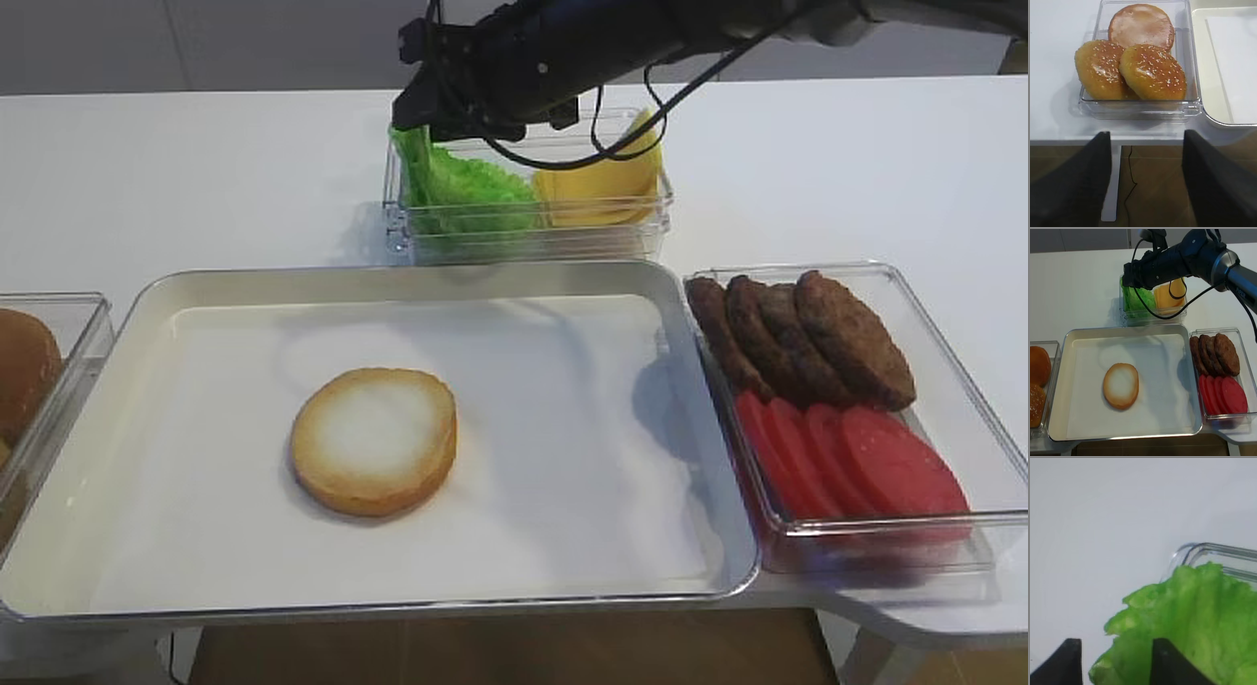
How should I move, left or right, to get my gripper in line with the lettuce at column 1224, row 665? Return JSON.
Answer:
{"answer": "right"}
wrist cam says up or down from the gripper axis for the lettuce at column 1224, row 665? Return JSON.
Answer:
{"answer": "down"}
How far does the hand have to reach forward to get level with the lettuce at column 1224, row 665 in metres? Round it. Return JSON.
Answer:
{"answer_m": 0.03}
